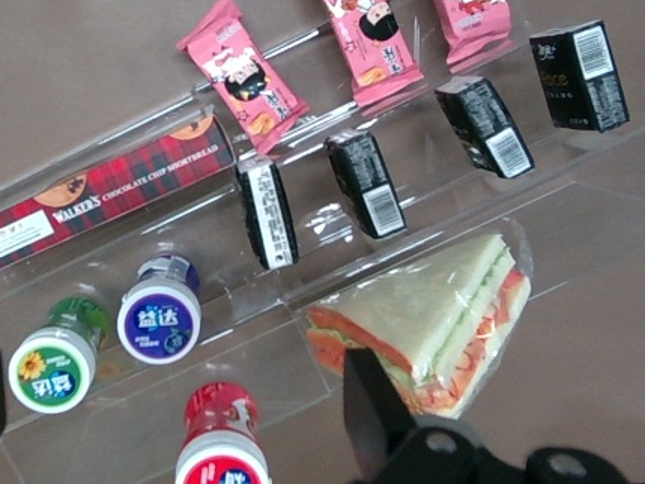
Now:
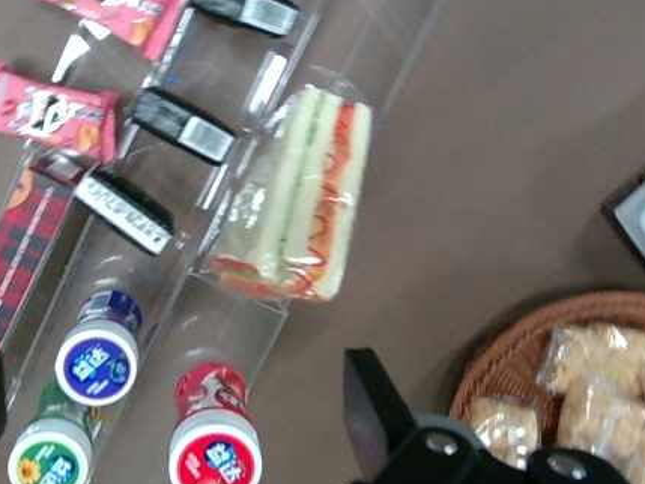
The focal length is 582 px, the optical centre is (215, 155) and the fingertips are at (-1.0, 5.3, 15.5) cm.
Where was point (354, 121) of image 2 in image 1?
[518, 289]
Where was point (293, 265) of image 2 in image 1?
[437, 382]
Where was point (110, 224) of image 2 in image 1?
[252, 217]
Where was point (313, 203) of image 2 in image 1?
[468, 339]
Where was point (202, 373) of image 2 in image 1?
[234, 394]
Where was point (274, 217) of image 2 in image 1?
[441, 331]
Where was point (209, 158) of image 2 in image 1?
[372, 226]
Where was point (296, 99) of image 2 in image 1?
[484, 238]
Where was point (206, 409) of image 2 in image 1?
[241, 434]
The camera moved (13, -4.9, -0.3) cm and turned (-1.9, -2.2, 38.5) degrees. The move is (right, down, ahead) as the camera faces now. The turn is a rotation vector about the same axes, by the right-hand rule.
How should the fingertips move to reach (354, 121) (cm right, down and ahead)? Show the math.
In image 1: (518, 289)
Lens distortion: small
With the camera's turn undone = (518, 289) rotated by (1.9, 2.2, -38.5) degrees = (557, 44)
Disparity in x = 557 − 354 = 203 px
Pixels from centre = 557 − 215 = 342 px
Depth = (focal length × move right − pixels from centre × move ahead) ÷ disparity = (582 × 13 − 342 × (-0.3)) ÷ 203 = (7566 − (-102.6)) ÷ 203 = 7668.6 ÷ 203 = 37.8 cm
Right of the camera = (x − centre x) × depth ÷ focal length = (354 − 215) × 37.8 ÷ 582 = 9.0 cm
Down from the camera = (y − centre y) × depth ÷ focal length = (121 − 155) × 37.8 ÷ 582 = -2.2 cm
Offset = (right, down, depth) − fingertips = (9.0, -2.2, 37.8) − (-1.0, 5.3, 15.5) = (10.0, -7.5, 22.3) cm
Between the fingers? no
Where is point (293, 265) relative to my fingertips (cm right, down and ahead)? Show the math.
In image 1: (437, 382)
Lens distortion: small
With the camera's turn undone = (437, 382) rotated by (1.9, 2.2, -38.5) degrees = (548, 170)
Disparity in x = 548 − 293 = 255 px
Pixels from centre = 548 − 215 = 333 px
Depth = (focal length × move right − pixels from centre × move ahead) ÷ disparity = (582 × 13 − 333 × (-0.3)) ÷ 255 = (7566 − (-99.9)) ÷ 255 = 7665.9 ÷ 255 = 30.1 cm
Right of the camera = (x − centre x) × depth ÷ focal length = (293 − 215) × 30.1 ÷ 582 = 4.0 cm
Down from the camera = (y − centre y) × depth ÷ focal length = (265 − 155) × 30.1 ÷ 582 = 5.7 cm
Offset = (right, down, depth) − fingertips = (4.0, 5.7, 30.1) − (-1.0, 5.3, 15.5) = (5.0, 0.4, 14.6) cm
Between the fingers? no
